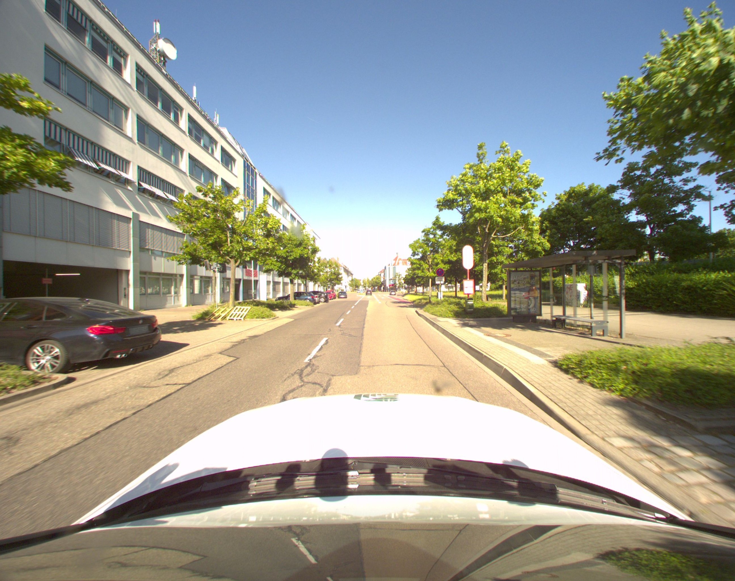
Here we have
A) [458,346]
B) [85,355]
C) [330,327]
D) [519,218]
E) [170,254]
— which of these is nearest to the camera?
[85,355]

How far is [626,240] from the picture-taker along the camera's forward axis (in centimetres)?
2025

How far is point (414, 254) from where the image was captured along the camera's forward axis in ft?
94.3

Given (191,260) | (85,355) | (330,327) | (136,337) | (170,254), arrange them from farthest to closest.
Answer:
(170,254)
(191,260)
(330,327)
(136,337)
(85,355)

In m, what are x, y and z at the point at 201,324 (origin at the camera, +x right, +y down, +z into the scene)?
(-7.68, 1.58, 12.37)

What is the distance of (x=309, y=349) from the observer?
7045mm

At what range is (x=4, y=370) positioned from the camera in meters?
4.31

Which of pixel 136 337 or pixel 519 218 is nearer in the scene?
pixel 136 337

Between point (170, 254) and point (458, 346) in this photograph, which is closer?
point (458, 346)

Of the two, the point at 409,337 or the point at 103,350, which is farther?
the point at 409,337

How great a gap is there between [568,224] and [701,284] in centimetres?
1531

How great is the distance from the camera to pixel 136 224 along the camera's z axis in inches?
743

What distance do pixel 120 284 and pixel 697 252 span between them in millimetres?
107043

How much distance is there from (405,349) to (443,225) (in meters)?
12.6

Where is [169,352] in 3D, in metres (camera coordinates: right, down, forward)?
(-5.13, 1.58, 6.94)

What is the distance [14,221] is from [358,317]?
1625cm

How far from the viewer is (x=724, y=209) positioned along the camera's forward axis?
13.6m

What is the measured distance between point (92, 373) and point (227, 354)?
2.31 metres

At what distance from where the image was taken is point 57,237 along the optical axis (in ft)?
46.4

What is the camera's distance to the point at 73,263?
1497cm

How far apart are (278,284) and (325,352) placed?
150ft

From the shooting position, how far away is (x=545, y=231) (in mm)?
28215

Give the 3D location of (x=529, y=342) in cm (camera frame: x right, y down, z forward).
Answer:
(391, 133, 686)
